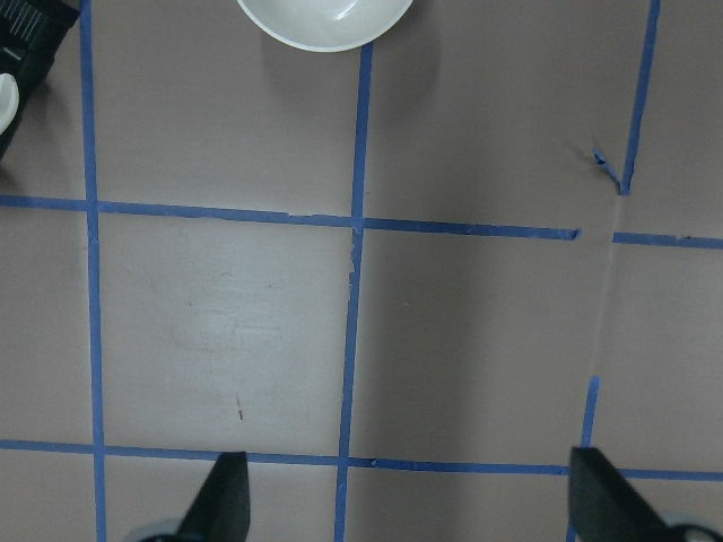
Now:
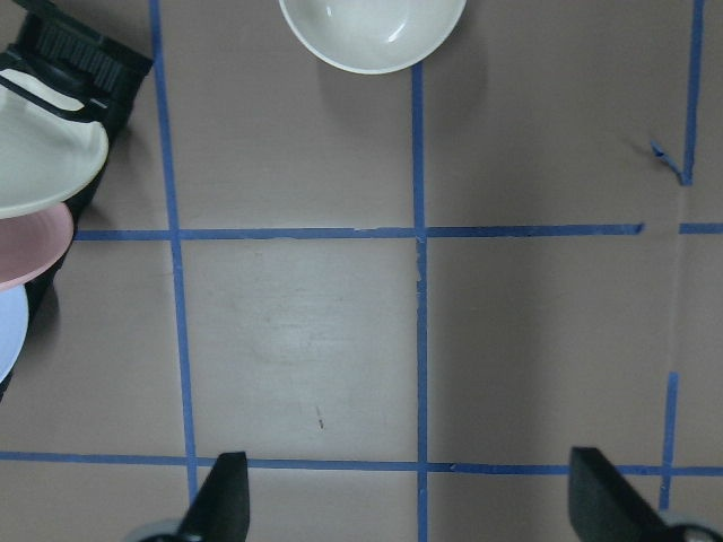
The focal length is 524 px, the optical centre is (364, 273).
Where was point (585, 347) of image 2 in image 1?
[514, 349]
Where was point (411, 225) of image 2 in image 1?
[349, 214]
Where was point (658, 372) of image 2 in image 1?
[581, 377]
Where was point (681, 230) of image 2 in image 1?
[615, 239]
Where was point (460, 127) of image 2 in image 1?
[405, 116]
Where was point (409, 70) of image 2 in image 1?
[358, 52]
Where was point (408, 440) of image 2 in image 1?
[330, 434]
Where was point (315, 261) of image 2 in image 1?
[245, 245]
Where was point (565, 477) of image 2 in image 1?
[487, 475]
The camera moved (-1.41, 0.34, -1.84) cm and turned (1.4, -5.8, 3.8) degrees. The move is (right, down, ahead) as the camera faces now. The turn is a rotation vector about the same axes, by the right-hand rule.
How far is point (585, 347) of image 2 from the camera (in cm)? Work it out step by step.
Same point in image 1: (514, 349)
Lens distortion: small
Corrected for the turn = (514, 349) rotated by (-1.4, 5.8, -3.8) degrees = (579, 353)
Shift in x = 579 - 585 = -6 px, too small to triangulate
Depth by eye ≈ 50.6 cm
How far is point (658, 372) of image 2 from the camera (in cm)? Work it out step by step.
Same point in image 1: (581, 377)
Lens distortion: small
Corrected for the turn = (581, 377) rotated by (-1.4, 5.8, -3.8) degrees = (655, 379)
Shift in y = 379 - 372 = 7 px, too small to triangulate
Depth by eye ≈ 50.5 cm
